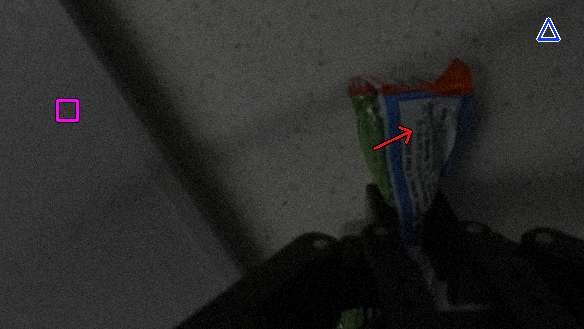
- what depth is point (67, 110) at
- 178 millimeters
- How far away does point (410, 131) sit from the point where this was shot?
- 135 millimeters
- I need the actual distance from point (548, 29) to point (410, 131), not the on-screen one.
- 73 millimeters
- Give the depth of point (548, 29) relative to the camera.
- 153 millimeters
